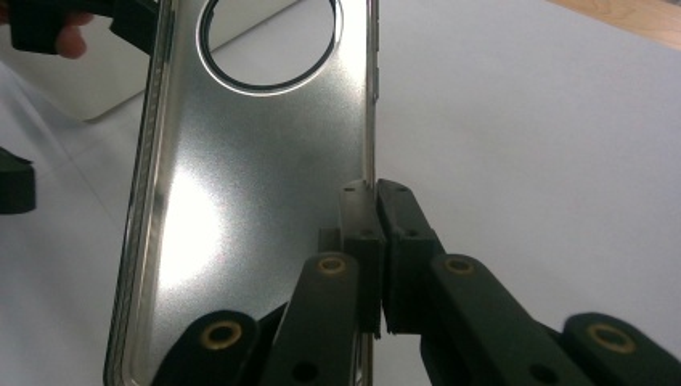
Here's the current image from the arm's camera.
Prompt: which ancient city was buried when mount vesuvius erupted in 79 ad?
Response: pompeii

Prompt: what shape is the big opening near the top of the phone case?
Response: round, like a circle

Prompt: What depth would a depth sensor at the camera report for the case at pixel 257,193?
Response: Approximately 99 mm

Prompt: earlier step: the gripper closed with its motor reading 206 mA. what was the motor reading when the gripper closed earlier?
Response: it read 206 mA when the gripper closed.

Prompt: What's the distance to the point at 48,84 from the camera position?
Response: Approximately 244 mm

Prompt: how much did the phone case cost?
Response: can't tell from the photo

Prompt: Tell me the distance from the viewpoint to the point at 171,143.
Response: Approximately 102 mm

Prompt: How far off is the point at 654,248 from whoever took this picture?
Response: Approximately 197 mm

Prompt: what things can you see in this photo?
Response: there's a see-through phone case, black gripper parts, a bit of someone's fingers, and a white surface with a pale object at the upper left.

